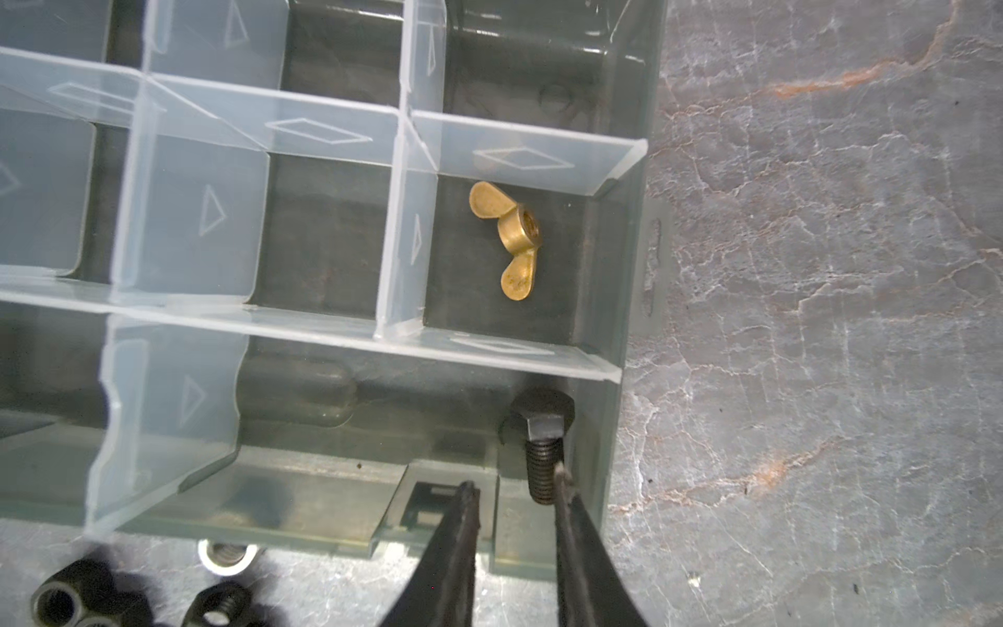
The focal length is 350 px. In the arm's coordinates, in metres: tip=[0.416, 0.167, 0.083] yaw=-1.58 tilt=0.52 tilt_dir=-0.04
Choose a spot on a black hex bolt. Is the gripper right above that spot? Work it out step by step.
Black hex bolt: at (543, 434)
Spot straight below the gripper: (515, 435)
Gap right in the image: about 0.010 m
Gap up in the image: about 0.008 m
Image right, in the arm's axes = (cos(yaw), sin(yaw)) = (cos(-1.58), sin(-1.58)) = (-0.009, -1.000)
Image up, in the arm's axes = (-sin(yaw), cos(yaw)) = (1.000, -0.009)
Move = gap right * image right + gap up * image up = 0.010 * (-0.009, -1.000) + 0.008 * (1.000, -0.009) = (0.008, -0.010) m
New position = tip + move = (0.416, 0.167) + (0.008, -0.010) = (0.424, 0.157) m
Distance to move = sqrt(0.008^2 + (-0.010)^2) = 0.013 m
Lined up (within 0.02 m)? 0.013 < 0.02, so yes
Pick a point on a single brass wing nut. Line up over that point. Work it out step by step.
Single brass wing nut: at (510, 239)
Spot straight below the gripper: (515, 435)
Gap right in the image: about -0.004 m
Gap up in the image: about 0.079 m
Image right, in the arm's axes = (cos(yaw), sin(yaw)) = (cos(-1.58), sin(-1.58)) = (-0.009, -1.000)
Image up, in the arm's axes = (-sin(yaw), cos(yaw)) = (1.000, -0.009)
Move = gap right * image right + gap up * image up = -0.004 * (-0.009, -1.000) + 0.079 * (1.000, -0.009) = (0.079, 0.003) m
New position = tip + move = (0.416, 0.167) + (0.079, 0.003) = (0.495, 0.170) m
Distance to move = sqrt(0.079^2 + 0.003^2) = 0.079 m
Lined up to begin with (within 0.02 m)? 0.079 >= 0.02, so no
